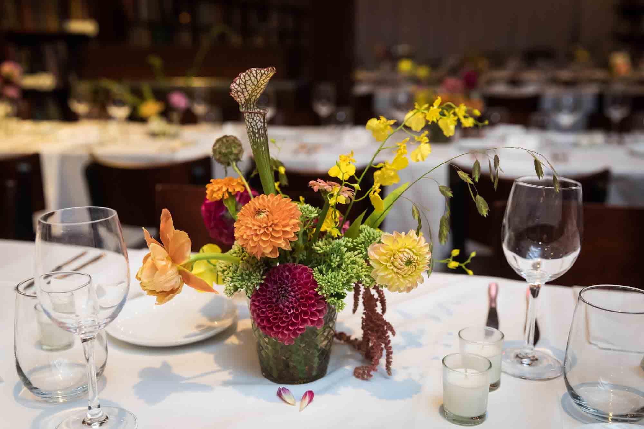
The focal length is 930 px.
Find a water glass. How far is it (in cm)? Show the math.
Pixel: (49, 350)
Edge pixels: (16, 287), (76, 395)
Span in pixels = √((76 - 16)² + (395 - 287)²) = 124 px
True span ≈ 12.2 cm
Depth = focal length · true span / span in pixels = 930 · 12.2 / 124 = 91.5 cm
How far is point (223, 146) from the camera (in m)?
0.97
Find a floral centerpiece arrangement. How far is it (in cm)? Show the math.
Pixel: (310, 241)
Edge pixels: (159, 303), (532, 154)
Span in pixels = √((532 - 159)² + (303 - 154)²) = 402 px
True span ≈ 38.4 cm
Depth = focal length · true span / span in pixels = 930 · 38.4 / 402 = 88.8 cm
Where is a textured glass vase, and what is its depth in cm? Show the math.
Pixel: (297, 353)
Edge pixels: (261, 368), (332, 339)
Span in pixels = √((332 - 261)² + (368 - 339)²) = 77 px
True span ≈ 7.6 cm
Depth = focal length · true span / span in pixels = 930 · 7.6 / 77 = 91.8 cm
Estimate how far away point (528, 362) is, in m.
0.97
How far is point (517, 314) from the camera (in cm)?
109.7
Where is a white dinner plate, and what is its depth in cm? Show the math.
Pixel: (172, 319)
Edge pixels: (105, 328), (235, 310)
Span in pixels = √((235 - 105)² + (328 - 310)²) = 131 px
True span ≈ 14.9 cm
Depth = focal length · true span / span in pixels = 930 · 14.9 / 131 = 105.8 cm
